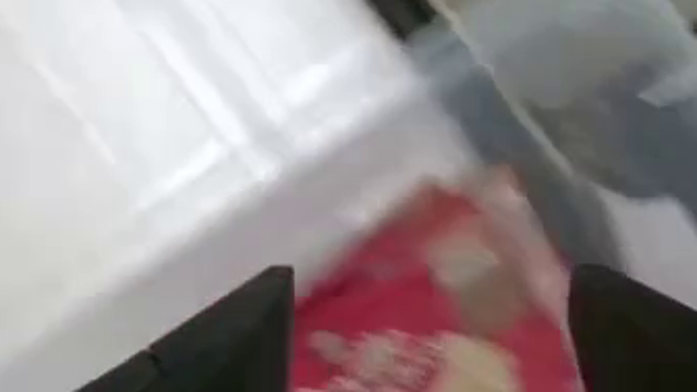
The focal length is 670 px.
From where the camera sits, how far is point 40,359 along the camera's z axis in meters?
0.30

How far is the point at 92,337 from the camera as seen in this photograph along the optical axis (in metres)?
0.30

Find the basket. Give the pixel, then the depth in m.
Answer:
(633, 88), 0.200 m

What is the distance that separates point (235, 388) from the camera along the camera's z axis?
7.5cm

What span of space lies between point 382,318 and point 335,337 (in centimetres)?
2.1

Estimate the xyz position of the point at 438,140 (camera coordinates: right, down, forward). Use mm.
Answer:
(45, -28, 328)

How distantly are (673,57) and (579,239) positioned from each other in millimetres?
132

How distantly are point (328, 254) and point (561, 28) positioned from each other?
0.16 m

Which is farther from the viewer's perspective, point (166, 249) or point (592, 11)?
point (166, 249)

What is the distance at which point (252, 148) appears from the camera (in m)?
0.32

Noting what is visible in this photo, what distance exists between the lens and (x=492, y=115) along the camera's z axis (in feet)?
1.09

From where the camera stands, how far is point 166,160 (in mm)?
316

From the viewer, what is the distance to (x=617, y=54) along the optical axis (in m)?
0.20

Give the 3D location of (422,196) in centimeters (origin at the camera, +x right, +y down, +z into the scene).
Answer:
(3.5, 0.0, 31.9)

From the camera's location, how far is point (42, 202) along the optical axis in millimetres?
309

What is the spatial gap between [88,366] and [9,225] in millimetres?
73

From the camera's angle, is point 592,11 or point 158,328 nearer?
point 592,11

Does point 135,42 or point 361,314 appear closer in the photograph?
point 361,314
